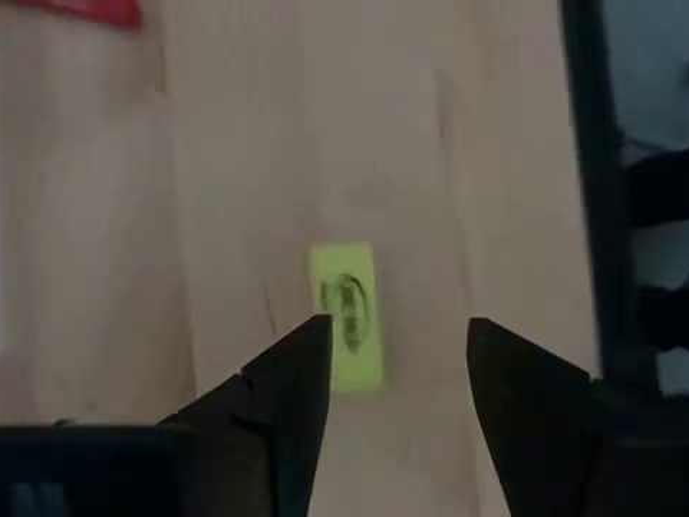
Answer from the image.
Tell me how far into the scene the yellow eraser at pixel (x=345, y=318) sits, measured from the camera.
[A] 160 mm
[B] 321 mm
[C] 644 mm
A
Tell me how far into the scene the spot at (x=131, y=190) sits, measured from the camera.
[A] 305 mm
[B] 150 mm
B
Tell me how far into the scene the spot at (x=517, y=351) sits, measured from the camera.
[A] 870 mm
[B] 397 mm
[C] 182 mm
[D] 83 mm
D
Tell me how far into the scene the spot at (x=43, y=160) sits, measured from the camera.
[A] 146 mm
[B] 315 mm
A
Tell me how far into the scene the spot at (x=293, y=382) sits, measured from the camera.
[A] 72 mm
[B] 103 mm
A
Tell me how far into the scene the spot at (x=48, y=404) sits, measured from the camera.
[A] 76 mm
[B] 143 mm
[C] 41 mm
B
